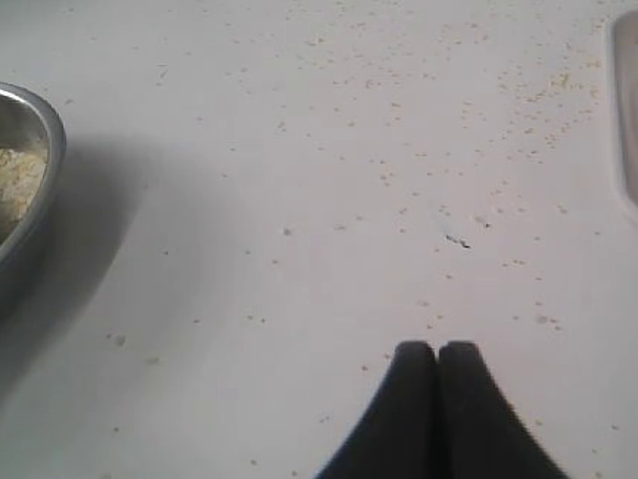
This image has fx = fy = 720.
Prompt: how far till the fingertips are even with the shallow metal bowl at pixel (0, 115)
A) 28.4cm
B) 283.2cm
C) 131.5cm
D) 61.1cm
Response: A

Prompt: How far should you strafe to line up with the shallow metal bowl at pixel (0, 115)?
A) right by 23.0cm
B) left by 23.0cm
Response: B

